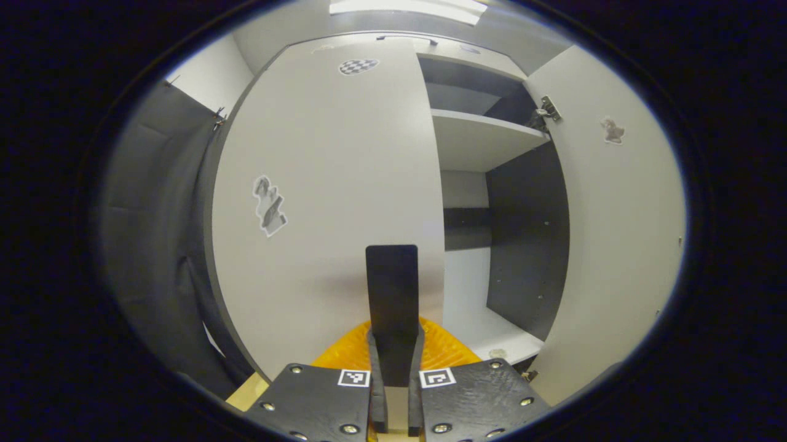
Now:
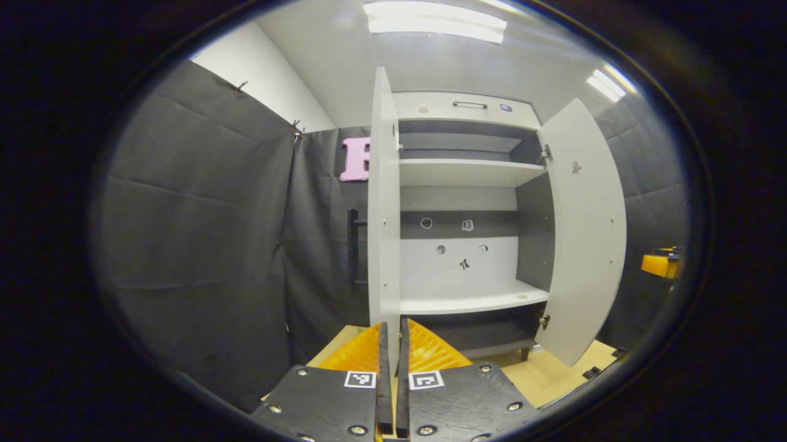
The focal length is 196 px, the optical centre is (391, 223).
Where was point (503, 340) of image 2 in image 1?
hidden
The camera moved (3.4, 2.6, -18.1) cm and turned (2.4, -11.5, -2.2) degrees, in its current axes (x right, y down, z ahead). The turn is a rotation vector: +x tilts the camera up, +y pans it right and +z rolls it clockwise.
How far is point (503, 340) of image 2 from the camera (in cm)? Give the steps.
Same point in image 1: hidden, so can't triangulate
Estimated depth ≈ 52.0 cm
